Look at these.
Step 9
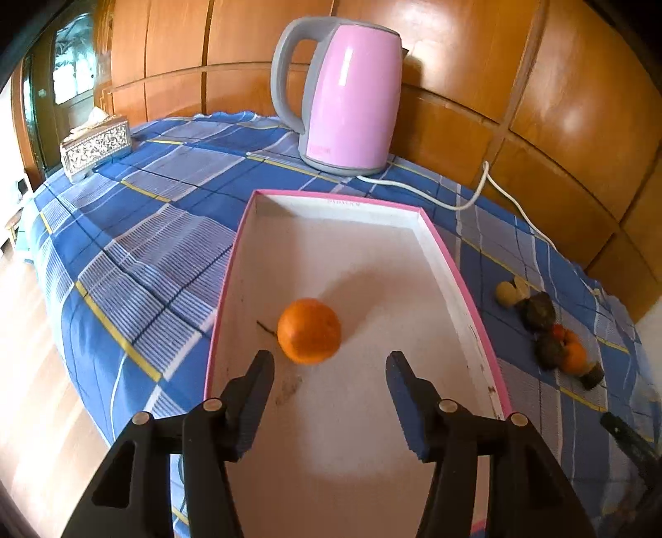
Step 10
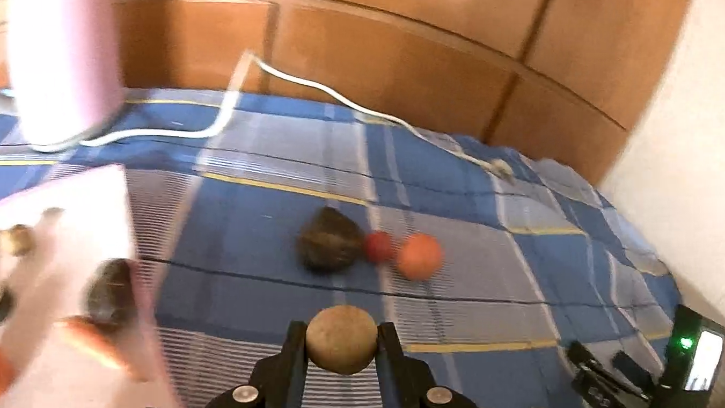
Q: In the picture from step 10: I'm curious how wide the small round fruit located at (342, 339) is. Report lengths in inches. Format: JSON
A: {"value_in": 0.9}
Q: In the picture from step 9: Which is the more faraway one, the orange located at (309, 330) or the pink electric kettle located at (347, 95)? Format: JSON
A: {"value": "pink electric kettle"}
